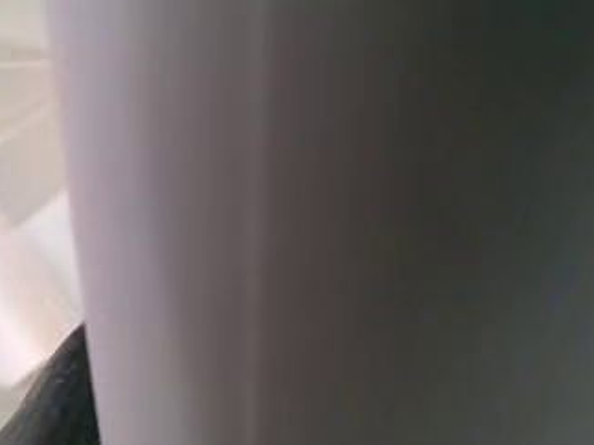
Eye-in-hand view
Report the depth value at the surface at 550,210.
The surface at 550,210 sits about 0.050 meters away.
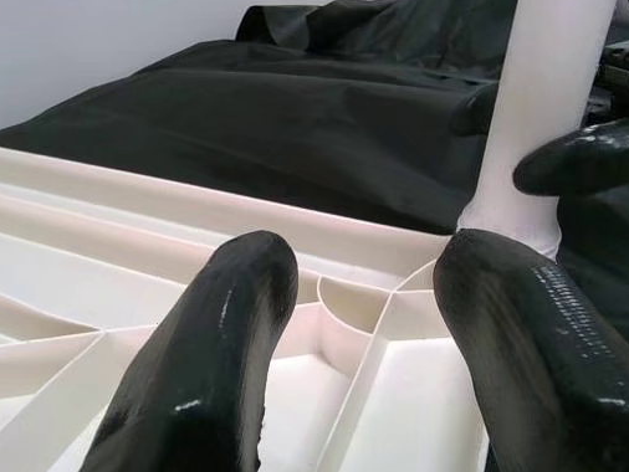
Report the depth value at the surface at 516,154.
The surface at 516,154 sits about 0.236 meters away.
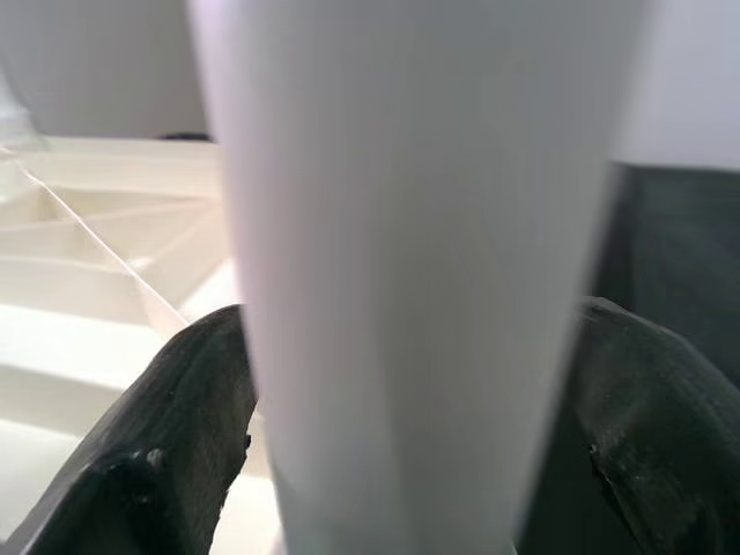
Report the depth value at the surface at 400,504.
The surface at 400,504 sits about 0.068 meters away.
